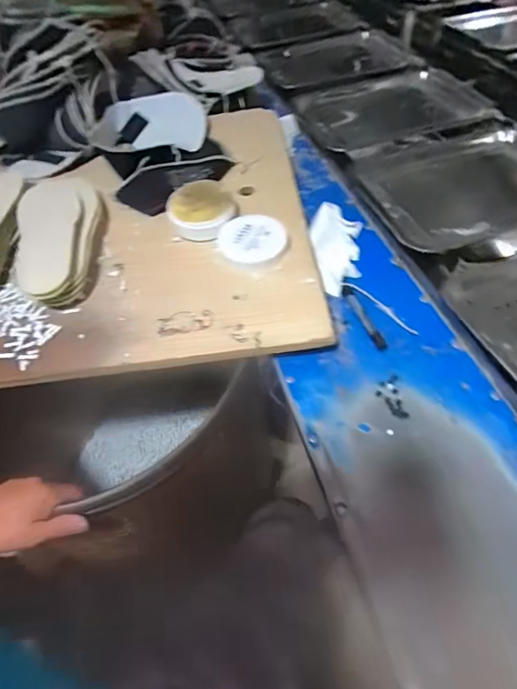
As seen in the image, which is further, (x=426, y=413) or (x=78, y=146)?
(x=78, y=146)

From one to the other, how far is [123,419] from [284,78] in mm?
1013

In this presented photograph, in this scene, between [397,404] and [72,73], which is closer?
[397,404]

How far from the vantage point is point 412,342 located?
569mm

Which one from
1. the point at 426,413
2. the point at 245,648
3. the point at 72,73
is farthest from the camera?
the point at 72,73

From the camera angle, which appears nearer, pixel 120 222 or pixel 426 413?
pixel 426 413

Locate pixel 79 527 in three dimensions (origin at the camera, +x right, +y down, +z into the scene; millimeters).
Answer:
(-184, 188, 431)

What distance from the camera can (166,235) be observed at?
0.647 meters

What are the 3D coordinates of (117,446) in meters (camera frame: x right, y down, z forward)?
(-0.374, 0.271, 1.116)

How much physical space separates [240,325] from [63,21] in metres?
0.702

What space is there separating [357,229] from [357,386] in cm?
29.8

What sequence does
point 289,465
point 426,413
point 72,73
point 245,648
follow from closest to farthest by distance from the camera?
point 245,648 → point 426,413 → point 72,73 → point 289,465

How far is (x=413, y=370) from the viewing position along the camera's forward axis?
54.2 cm

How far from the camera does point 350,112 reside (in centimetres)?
97.4

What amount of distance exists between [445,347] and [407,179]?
40.8 cm

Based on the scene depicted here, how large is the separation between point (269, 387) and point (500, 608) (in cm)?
71.6

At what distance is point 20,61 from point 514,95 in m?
1.016

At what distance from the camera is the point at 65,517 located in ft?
1.417

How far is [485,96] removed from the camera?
919 millimetres

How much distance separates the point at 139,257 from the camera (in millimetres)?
632

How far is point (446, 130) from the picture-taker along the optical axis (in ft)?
2.693

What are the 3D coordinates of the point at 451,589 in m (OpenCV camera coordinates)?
(0.183, 0.233, 0.398)

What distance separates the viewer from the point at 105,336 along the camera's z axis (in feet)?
1.800
